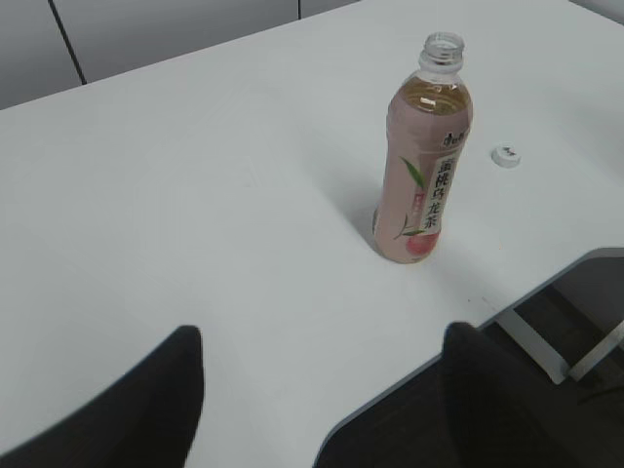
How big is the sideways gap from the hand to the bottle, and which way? The lateral shift required before the jaws line up with the bottle is 7.7 cm to the right.
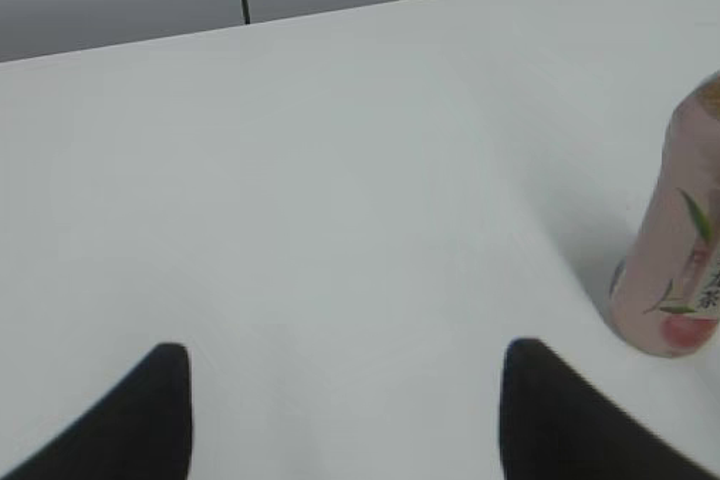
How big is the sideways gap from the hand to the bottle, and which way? The lateral shift required before the jaws line up with the bottle is 18.1 cm to the right.
